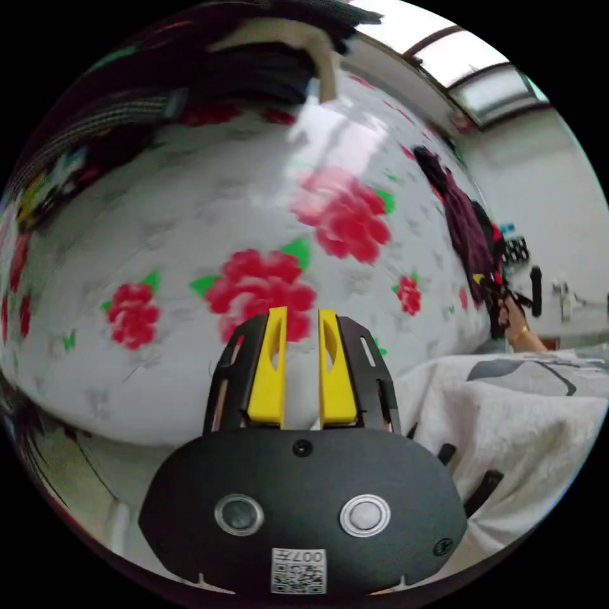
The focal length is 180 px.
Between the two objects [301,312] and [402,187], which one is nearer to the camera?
[301,312]

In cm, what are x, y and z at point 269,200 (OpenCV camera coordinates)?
(-6.0, -18.0, 25.9)

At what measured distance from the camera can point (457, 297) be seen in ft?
1.556

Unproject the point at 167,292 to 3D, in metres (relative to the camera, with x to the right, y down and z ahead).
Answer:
(-0.188, -0.024, 0.199)

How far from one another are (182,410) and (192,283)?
0.177m

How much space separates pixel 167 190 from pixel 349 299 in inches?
14.22

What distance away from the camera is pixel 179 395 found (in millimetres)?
191

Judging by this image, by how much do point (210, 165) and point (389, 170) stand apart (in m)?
0.479

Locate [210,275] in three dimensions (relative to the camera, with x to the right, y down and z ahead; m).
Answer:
(-0.132, -0.047, 0.223)

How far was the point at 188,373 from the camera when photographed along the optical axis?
200mm

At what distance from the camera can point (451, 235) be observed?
0.505 meters

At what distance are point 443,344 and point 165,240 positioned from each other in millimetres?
656

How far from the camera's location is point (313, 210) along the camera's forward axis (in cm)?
28.7

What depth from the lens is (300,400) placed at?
0.252 meters

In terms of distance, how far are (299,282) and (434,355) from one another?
0.399 metres

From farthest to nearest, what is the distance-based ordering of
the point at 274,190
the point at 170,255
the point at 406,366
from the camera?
the point at 406,366
the point at 274,190
the point at 170,255

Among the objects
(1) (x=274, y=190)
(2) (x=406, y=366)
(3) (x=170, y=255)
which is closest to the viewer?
(3) (x=170, y=255)

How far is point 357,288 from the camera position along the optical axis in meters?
0.307

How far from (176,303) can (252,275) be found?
0.374ft

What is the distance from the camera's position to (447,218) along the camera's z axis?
1.689 ft

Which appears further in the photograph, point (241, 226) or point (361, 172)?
point (361, 172)

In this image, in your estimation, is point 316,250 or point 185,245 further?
point 316,250

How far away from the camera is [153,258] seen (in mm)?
192
